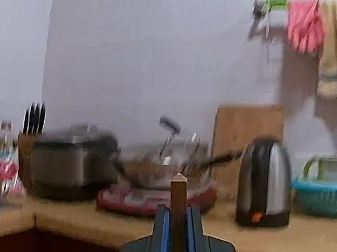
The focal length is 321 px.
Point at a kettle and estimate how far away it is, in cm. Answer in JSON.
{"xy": [264, 183], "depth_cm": 75.2}
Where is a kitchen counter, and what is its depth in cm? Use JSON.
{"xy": [334, 237], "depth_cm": 66.7}
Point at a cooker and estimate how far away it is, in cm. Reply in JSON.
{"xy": [119, 200], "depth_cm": 86.7}
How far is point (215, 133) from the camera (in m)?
1.208
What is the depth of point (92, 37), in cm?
148.2
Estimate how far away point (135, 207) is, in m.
0.832
